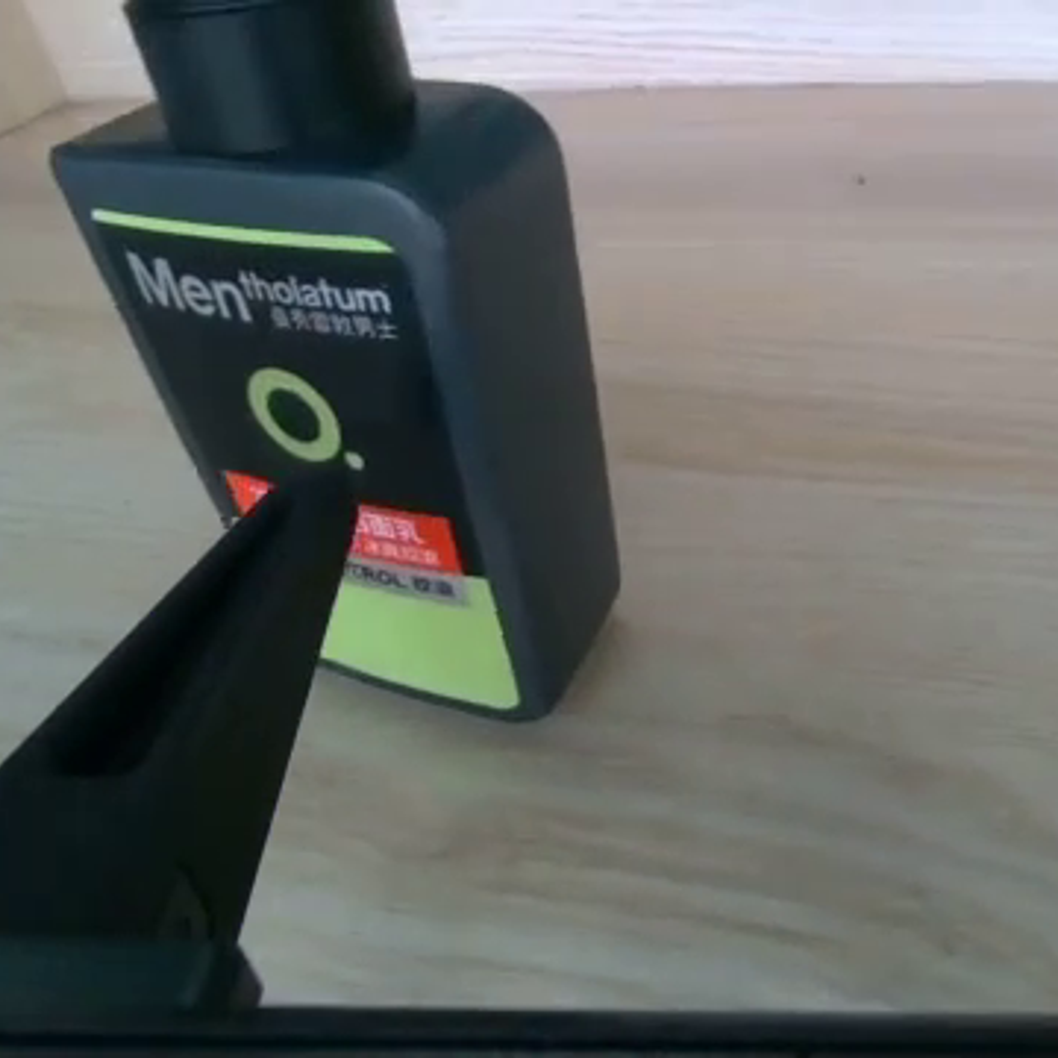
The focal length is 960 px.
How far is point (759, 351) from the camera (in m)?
0.275
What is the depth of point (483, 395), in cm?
13.6
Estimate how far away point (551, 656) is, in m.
0.171
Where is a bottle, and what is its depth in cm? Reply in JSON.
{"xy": [318, 204], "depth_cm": 12.2}
